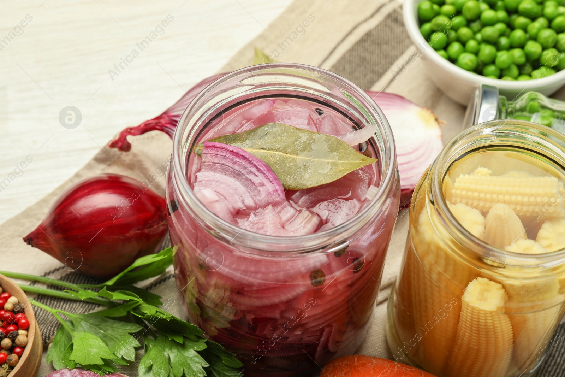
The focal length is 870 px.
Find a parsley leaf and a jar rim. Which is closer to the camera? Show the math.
Parsley leaf: pixel (109, 333), depth ≈ 37.3 cm
Jar rim: pixel (283, 241), depth ≈ 29.4 cm
Comparison: 29.4 < 37.3
Answer: jar rim
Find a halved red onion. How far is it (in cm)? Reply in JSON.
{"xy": [410, 138], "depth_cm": 42.1}
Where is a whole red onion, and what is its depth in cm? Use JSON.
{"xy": [101, 225], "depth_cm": 38.0}
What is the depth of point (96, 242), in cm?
38.0
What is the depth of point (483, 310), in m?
0.320
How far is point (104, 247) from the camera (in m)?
0.382
